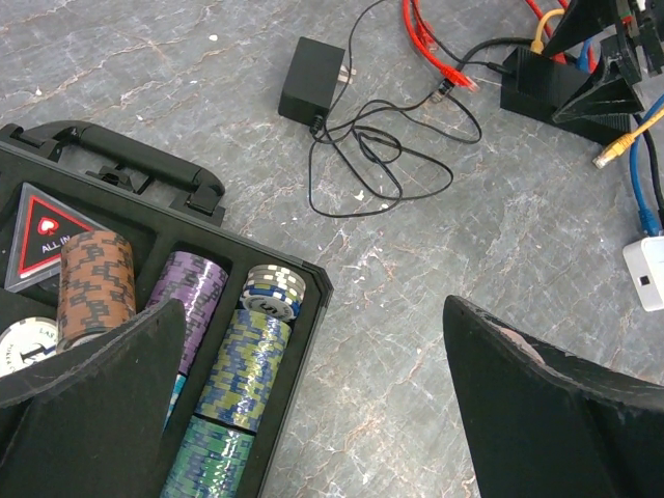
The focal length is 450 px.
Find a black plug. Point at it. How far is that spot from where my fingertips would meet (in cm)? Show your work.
Where the fingertips would meet: at (311, 306), depth ≈ 14.9 cm
Black plug: at (314, 70), depth ≈ 39.6 cm
Forward = object depth − fingertip depth = 39.6 − 14.9 = 24.7 cm
Right of the fingertips ≈ 0.0 cm
Down from the fingertips ≈ -17.8 cm
Total distance = √(forward² + right² + down²) = √(24.7² + 0.0² + (-17.8)²) = 30.4 cm
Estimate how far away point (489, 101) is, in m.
0.480
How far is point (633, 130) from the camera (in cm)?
50.7
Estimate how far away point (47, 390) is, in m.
0.077
